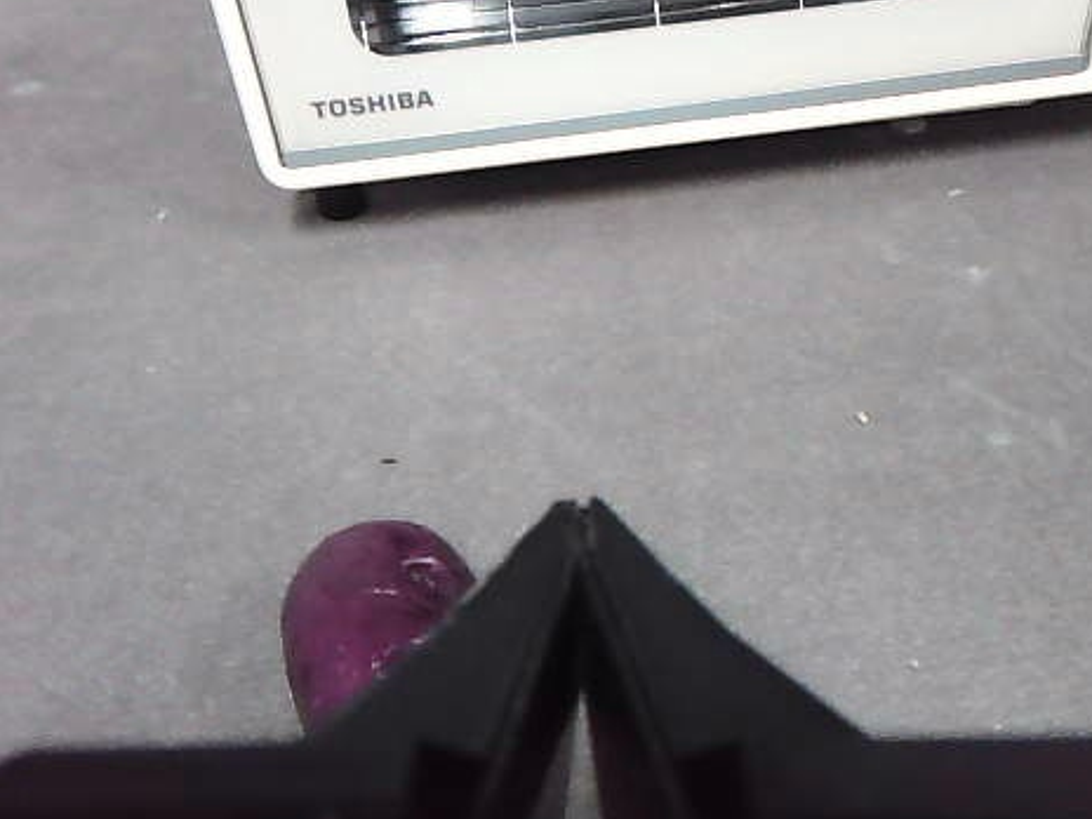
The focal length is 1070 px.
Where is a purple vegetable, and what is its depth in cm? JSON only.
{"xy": [368, 608], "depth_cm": 21.0}
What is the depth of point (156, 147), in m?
0.487
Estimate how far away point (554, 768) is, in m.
0.102
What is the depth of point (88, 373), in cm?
35.2
